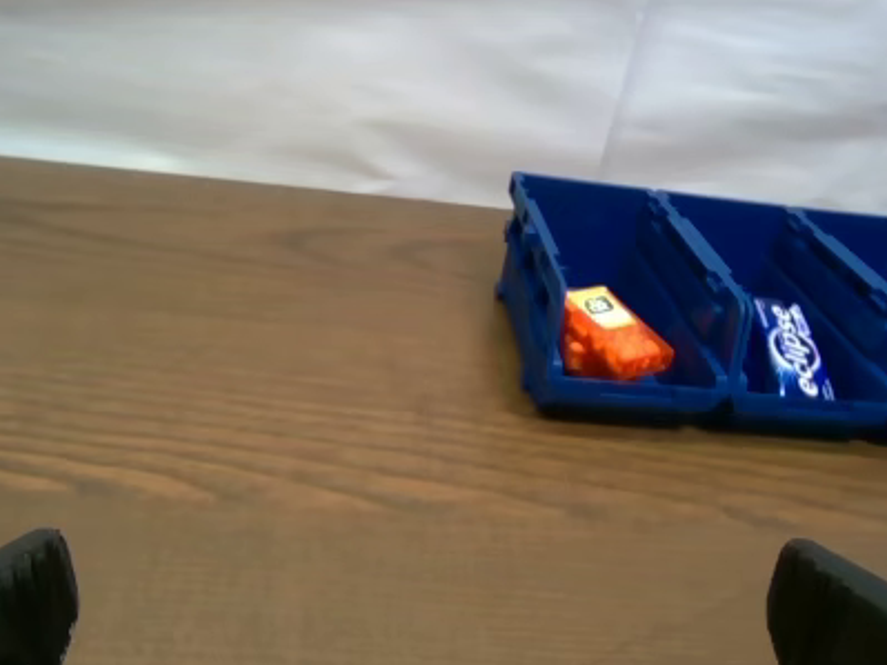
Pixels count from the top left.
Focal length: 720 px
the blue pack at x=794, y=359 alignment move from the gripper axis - right by 203 millimeters, then down by 132 millimeters
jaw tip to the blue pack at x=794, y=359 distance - 385 millimeters
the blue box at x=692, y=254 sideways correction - right by 141 millimeters
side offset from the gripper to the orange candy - right by 92 millimeters
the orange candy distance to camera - 385 millimeters
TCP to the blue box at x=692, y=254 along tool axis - 321 millimeters
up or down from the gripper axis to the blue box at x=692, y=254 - down
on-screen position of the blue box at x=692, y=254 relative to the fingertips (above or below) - above
